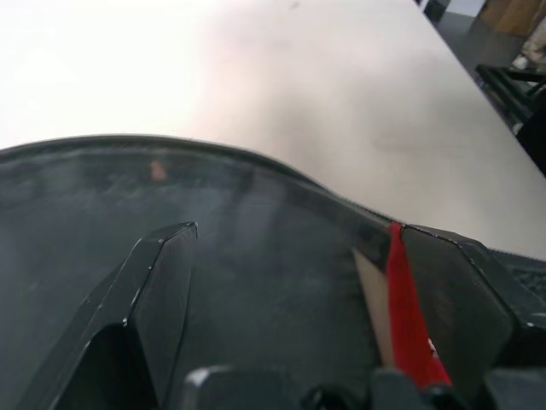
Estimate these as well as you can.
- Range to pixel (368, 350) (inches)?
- That's 4.0 inches.
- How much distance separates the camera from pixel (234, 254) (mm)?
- About 126 millimeters from the camera.
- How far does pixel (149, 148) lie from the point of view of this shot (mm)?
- Around 158 millimeters.
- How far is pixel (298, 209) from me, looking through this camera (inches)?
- 5.7 inches or so.
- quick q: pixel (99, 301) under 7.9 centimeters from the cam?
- Yep
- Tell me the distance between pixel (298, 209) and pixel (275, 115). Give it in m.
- It comes to 0.078 meters.
